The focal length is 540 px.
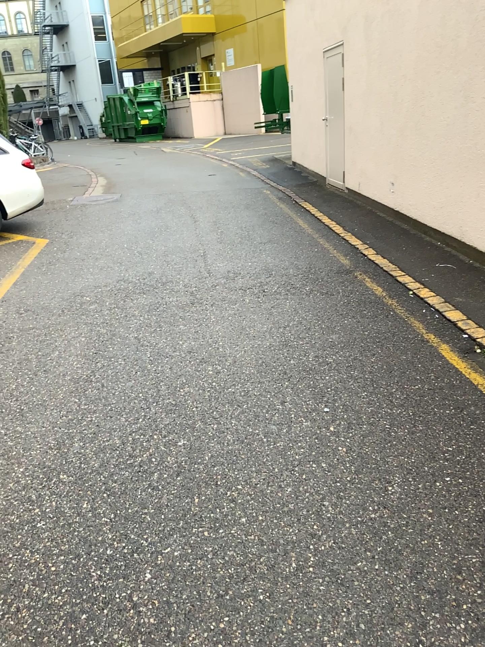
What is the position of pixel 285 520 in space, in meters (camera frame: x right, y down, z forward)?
(0.17, 0.81, 2.12)

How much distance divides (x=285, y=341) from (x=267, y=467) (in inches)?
52.5

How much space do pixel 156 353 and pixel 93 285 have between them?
153 cm

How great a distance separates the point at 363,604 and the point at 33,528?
130cm

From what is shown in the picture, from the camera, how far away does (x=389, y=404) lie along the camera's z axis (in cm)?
288

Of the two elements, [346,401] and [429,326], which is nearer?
[346,401]

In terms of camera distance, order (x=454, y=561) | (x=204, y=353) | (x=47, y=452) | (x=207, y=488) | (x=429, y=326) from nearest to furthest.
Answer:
1. (x=454, y=561)
2. (x=207, y=488)
3. (x=47, y=452)
4. (x=204, y=353)
5. (x=429, y=326)

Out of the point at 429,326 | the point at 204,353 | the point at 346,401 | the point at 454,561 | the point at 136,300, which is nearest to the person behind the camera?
the point at 454,561

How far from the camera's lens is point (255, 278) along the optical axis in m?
4.82

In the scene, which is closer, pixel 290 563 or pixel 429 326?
pixel 290 563

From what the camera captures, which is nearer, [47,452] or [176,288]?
[47,452]

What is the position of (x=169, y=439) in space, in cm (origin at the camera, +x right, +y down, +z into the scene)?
(-36, 61, 267)

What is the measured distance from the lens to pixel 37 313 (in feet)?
14.0

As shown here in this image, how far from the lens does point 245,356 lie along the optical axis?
3469 mm

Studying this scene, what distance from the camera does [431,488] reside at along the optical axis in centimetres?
225

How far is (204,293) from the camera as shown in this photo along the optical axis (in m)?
4.55

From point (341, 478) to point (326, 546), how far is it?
15.8 inches

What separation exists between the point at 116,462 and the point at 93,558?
57cm

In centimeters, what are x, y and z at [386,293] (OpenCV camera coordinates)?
(119, -19, 439)

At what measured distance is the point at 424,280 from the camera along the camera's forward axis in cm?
456

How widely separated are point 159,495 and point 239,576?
1.83 feet

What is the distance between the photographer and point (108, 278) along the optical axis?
494 cm

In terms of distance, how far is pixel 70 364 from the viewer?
3.47 meters
